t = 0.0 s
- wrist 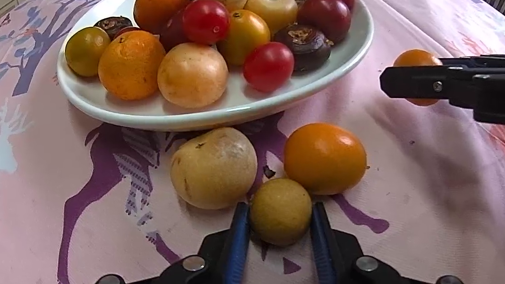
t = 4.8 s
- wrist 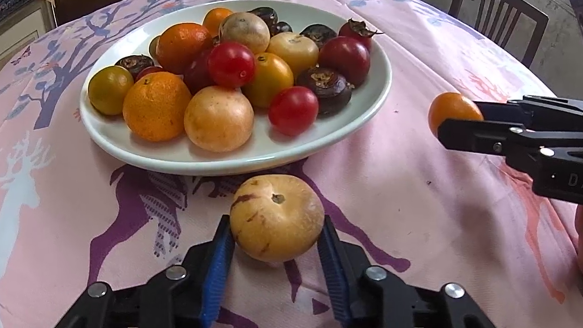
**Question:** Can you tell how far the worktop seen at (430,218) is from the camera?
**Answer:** 14.0 centimeters.

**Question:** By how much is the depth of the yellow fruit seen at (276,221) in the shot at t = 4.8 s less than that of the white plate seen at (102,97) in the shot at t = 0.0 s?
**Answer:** 6.3 centimeters.

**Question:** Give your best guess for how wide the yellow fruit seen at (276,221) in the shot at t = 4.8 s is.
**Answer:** 4.0 centimeters.

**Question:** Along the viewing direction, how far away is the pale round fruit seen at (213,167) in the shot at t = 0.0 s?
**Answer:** 11.4 centimeters.

